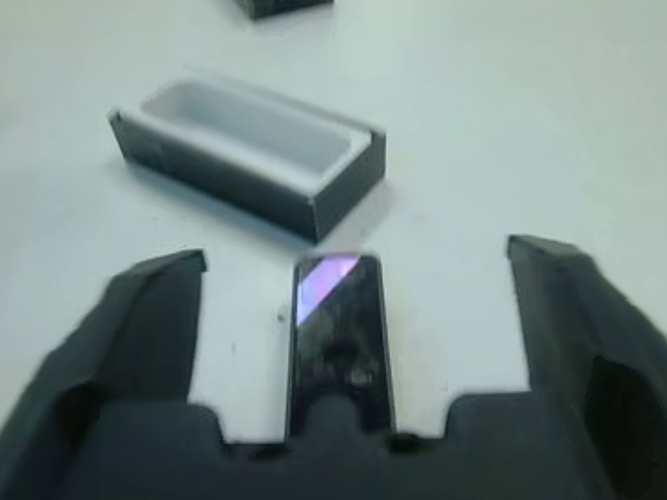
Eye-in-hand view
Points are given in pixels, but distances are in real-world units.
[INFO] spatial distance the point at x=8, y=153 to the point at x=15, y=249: 7 centimetres.
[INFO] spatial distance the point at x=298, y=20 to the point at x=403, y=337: 25 centimetres.
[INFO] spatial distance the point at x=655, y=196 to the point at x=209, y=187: 17 centimetres.
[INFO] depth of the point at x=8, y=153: 25 centimetres.
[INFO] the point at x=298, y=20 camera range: 34 centimetres.
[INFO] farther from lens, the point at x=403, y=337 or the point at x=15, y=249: The point at x=15, y=249.
